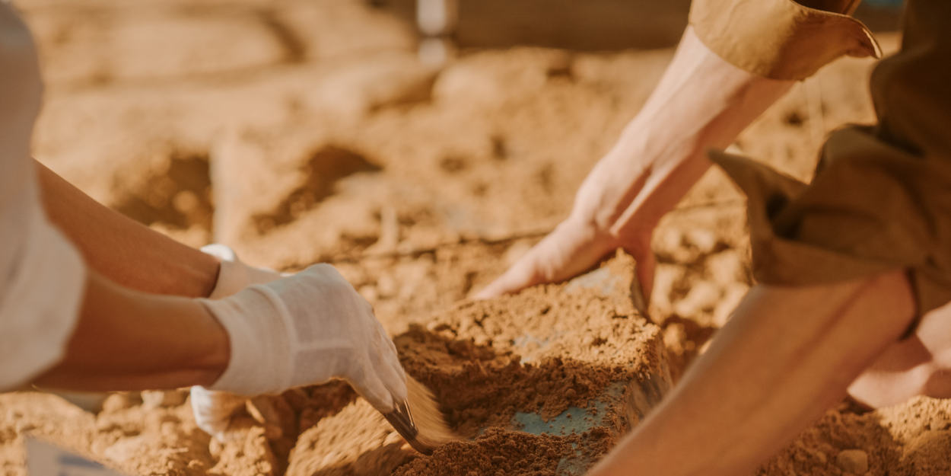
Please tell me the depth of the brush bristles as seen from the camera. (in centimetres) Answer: 59.5 centimeters
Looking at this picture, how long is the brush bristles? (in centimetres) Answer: 6.0 centimeters
